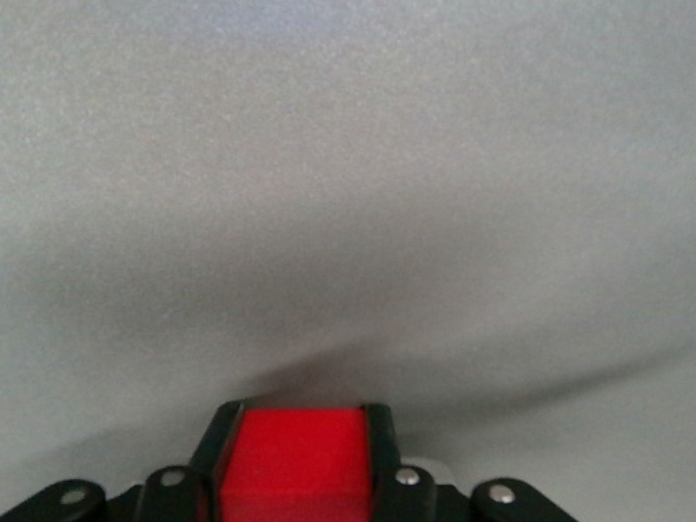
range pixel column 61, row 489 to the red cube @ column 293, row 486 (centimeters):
4.8
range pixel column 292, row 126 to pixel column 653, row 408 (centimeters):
12.9
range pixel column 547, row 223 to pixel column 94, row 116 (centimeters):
11.8
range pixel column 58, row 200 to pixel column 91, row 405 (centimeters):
5.9
